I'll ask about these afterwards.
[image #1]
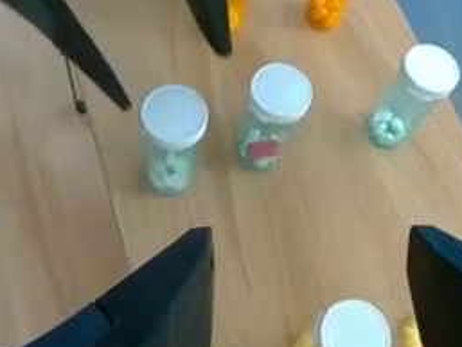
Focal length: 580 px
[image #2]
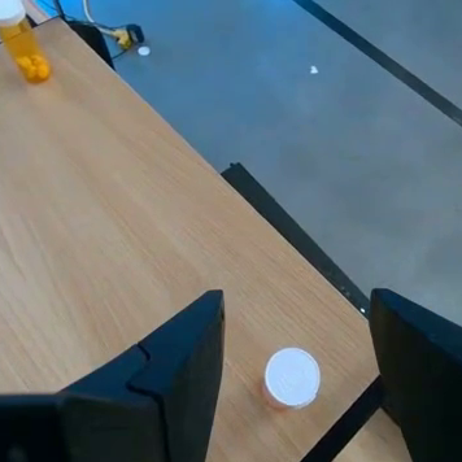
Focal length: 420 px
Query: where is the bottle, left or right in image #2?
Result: left
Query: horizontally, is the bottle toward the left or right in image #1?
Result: right
